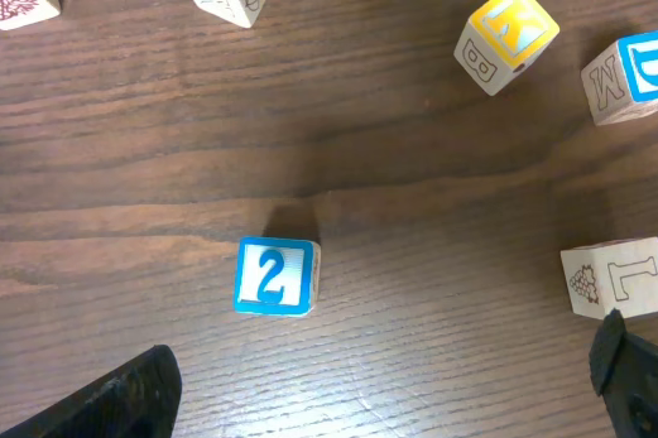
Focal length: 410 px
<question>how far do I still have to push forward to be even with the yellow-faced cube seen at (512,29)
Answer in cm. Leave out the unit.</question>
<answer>12.6</answer>
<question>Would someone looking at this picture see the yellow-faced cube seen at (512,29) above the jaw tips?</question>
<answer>yes</answer>
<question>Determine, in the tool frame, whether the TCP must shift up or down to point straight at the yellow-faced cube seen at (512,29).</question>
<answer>up</answer>
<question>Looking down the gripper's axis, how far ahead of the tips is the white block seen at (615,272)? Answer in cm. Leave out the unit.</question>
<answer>7.5</answer>
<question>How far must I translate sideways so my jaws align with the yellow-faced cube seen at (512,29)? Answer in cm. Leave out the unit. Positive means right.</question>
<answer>5.8</answer>
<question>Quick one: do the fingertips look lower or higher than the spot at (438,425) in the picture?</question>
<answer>higher</answer>
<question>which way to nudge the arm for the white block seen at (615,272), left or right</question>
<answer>right</answer>
